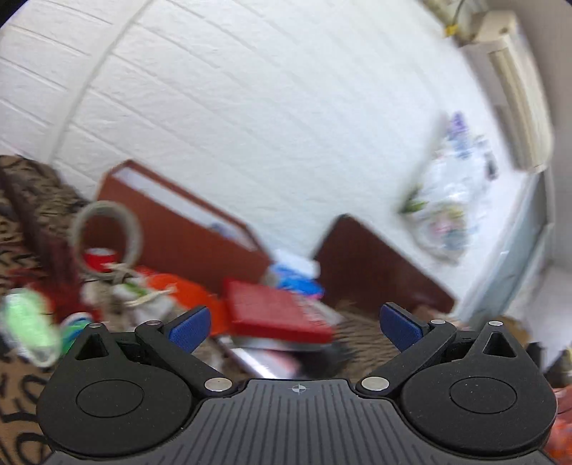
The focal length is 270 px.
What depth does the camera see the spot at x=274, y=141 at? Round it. The camera is 20 inches from the spot at x=274, y=141.
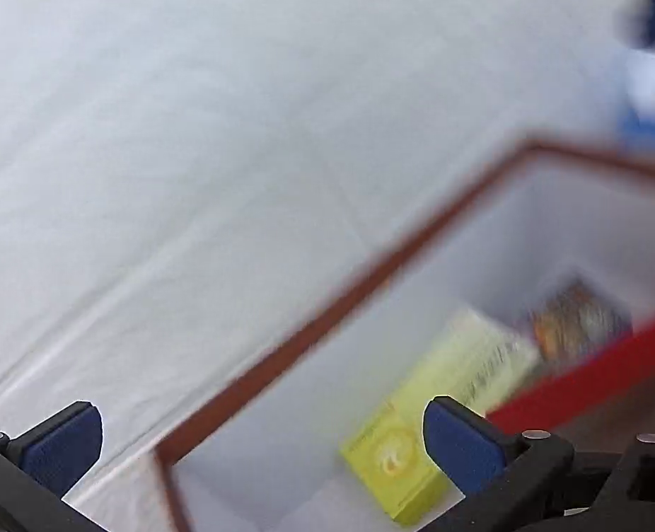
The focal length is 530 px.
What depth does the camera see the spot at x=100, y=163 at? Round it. The camera is 9 inches from the spot at x=100, y=163.
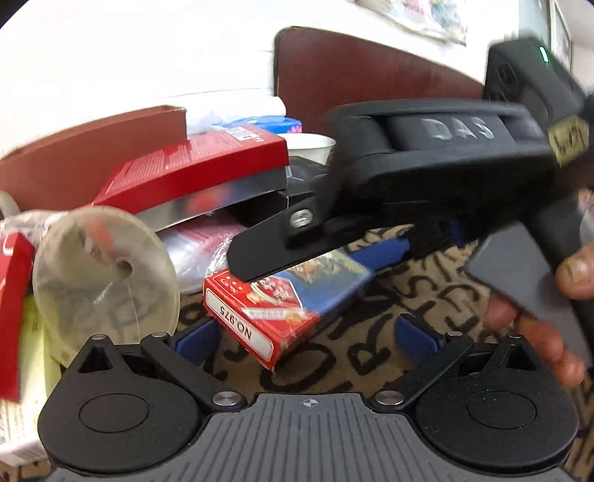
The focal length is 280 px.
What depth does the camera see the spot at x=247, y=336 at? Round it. The camera is 5 inches from the spot at x=247, y=336.
